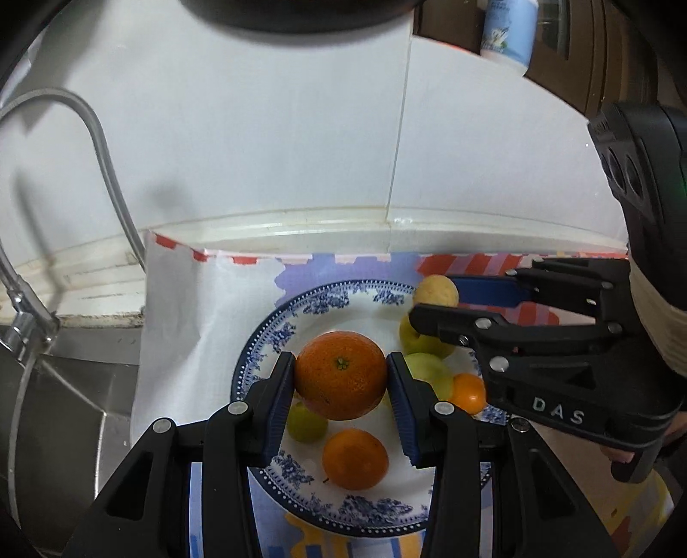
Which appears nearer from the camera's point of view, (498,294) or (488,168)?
(498,294)

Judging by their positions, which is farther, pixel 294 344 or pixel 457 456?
pixel 294 344

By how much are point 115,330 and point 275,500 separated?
0.27 meters

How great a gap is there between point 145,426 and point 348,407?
18.3cm

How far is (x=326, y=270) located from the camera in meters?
0.27

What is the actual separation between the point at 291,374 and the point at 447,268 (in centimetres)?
25.2

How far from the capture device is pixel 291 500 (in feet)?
0.40

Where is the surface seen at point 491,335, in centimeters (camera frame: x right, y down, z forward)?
(6.1, 1.8, 9.4)

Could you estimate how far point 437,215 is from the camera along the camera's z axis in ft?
0.94

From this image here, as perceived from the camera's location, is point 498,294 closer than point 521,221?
Yes

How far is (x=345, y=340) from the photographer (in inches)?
4.20

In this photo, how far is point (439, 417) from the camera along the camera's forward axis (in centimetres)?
7.0

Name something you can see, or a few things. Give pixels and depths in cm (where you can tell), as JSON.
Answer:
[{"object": "tan fruit", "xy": [436, 290], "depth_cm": 13.6}, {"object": "lotion bottle", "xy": [506, 31]}, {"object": "white tiled wall", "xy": [300, 150], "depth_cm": 21.5}, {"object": "blue-and-white plate", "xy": [275, 344], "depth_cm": 20.8}]

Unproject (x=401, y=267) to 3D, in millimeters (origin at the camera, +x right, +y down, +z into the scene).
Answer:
(68, -27, 289)

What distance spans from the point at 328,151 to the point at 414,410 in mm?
223

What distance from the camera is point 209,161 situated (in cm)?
20.5

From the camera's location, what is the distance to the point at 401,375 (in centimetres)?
9.6

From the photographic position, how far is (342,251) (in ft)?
0.94
